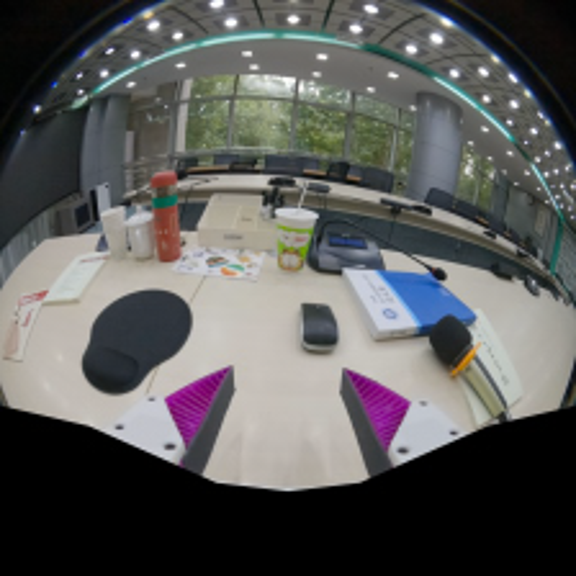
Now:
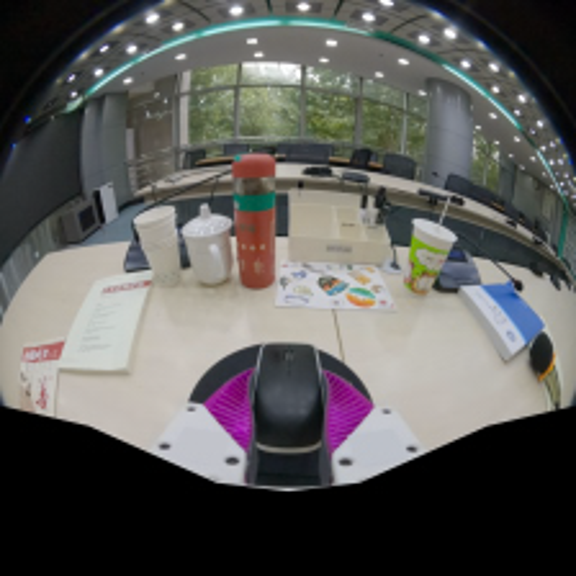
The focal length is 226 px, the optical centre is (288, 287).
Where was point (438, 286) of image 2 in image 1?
[317, 267]
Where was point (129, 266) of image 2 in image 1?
[100, 248]
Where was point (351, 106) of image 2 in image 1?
[346, 121]
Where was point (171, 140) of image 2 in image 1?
[166, 146]
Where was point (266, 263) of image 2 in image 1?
[169, 243]
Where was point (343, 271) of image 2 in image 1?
[233, 253]
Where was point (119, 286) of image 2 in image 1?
[89, 259]
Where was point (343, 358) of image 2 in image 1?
[190, 302]
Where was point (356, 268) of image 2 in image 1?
[245, 252]
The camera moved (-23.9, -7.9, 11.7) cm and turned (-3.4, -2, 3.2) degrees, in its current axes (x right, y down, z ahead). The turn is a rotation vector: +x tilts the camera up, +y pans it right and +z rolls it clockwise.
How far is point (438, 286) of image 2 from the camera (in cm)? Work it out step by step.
Same point in image 1: (317, 267)
Lens distortion: too large to triangulate
Depth ~ 40.5 cm
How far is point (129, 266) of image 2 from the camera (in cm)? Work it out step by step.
Same point in image 1: (100, 248)
Lens distortion: too large to triangulate
Depth ~ 42.1 cm
